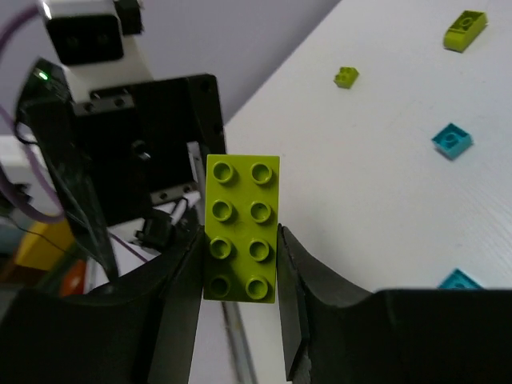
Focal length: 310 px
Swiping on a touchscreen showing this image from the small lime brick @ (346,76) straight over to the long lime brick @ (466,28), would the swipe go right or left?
Right.
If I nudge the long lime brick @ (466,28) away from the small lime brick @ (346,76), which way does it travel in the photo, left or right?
Right.
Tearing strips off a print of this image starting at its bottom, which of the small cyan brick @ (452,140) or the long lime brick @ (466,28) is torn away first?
The small cyan brick.
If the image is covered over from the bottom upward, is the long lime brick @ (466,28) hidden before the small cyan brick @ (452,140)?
No.
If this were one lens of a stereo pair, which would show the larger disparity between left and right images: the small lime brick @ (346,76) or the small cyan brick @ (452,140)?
The small cyan brick.
